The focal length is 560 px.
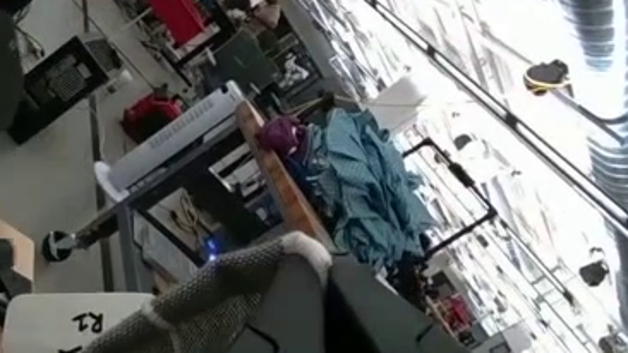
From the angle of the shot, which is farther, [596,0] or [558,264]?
[558,264]

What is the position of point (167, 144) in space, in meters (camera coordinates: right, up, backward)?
(-0.846, 0.182, -3.112)

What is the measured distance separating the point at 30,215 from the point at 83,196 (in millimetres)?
538

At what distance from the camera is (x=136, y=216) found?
2.082m

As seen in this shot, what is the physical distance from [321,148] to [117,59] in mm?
1579

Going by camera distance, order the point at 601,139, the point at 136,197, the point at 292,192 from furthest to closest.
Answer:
1. the point at 601,139
2. the point at 136,197
3. the point at 292,192

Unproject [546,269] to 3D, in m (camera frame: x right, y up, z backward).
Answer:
(1.999, -0.815, -4.993)

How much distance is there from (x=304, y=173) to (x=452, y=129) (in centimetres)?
372.9

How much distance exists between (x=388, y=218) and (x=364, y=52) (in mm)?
4016

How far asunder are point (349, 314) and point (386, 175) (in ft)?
6.078

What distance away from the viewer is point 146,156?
3.138 meters

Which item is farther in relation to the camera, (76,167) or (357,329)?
(76,167)

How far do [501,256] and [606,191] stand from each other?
1040 mm

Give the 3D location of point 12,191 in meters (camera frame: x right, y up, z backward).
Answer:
(-1.294, -0.062, -2.252)

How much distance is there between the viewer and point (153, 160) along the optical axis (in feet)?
10.319

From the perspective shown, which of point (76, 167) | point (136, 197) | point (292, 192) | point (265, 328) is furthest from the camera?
point (76, 167)

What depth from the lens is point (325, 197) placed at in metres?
1.854

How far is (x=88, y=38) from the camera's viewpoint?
269.0 cm

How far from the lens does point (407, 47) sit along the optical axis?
5618mm

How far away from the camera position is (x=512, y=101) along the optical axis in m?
5.120

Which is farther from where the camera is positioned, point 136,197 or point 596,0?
point 596,0

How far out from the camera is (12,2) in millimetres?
2649

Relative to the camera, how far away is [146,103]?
423.4 centimetres
